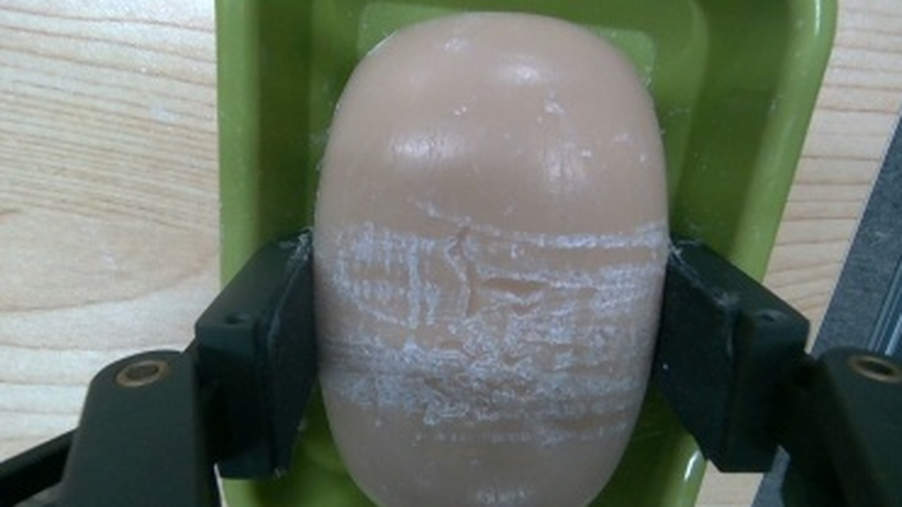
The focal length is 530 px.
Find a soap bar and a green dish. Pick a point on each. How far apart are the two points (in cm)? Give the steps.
Soap bar: at (493, 198), depth ≈ 6.8 cm
Green dish: at (720, 23), depth ≈ 9.5 cm
Difference in the image plane ≈ 5.5 cm
Depth difference = 9.5 − 6.8 = 2.7 cm
Straight-line distance = √(difference in the image plane² + depth difference²) = √(5.5² + 2.7²) = 6.1 cm
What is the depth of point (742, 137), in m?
0.09
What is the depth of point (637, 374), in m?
0.08
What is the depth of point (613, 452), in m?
0.08
